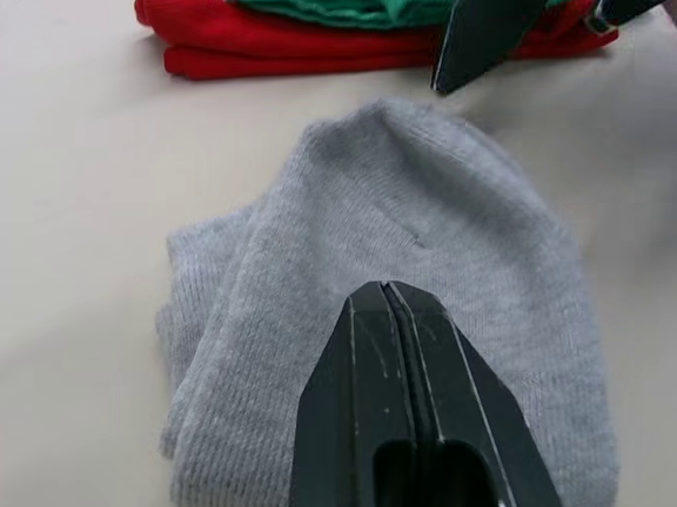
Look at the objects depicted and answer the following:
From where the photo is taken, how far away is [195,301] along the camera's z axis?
10.1cm

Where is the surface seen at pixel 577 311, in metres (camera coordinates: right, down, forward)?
(0.051, 0.012, 0.099)

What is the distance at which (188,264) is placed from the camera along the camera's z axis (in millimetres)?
110

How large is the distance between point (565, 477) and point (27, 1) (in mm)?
386

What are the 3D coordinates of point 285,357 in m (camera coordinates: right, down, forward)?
(-0.010, 0.020, 0.087)

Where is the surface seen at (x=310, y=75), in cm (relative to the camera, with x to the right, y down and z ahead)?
(-1.3, -8.4, 21.8)

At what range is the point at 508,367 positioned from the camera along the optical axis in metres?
0.10

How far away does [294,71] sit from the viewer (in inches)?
8.46

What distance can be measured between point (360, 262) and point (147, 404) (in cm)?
5.8

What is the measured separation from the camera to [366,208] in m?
0.13

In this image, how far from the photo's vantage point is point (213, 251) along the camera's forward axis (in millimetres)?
112

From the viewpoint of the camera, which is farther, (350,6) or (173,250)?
(350,6)

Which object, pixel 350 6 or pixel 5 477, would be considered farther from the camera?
pixel 350 6

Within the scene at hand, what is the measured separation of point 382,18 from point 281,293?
0.533 ft

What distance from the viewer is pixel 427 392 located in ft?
0.20

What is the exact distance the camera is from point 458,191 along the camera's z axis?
132 mm

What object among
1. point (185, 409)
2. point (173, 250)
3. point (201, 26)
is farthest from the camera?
point (201, 26)

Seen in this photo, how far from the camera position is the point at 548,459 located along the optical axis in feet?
0.27

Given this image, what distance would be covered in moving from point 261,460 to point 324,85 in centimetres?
17.5

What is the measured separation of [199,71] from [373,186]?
125 millimetres

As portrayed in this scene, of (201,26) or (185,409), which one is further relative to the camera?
(201,26)

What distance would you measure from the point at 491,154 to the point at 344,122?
0.149 ft

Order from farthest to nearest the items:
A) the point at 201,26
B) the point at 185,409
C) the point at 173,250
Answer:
the point at 201,26, the point at 173,250, the point at 185,409
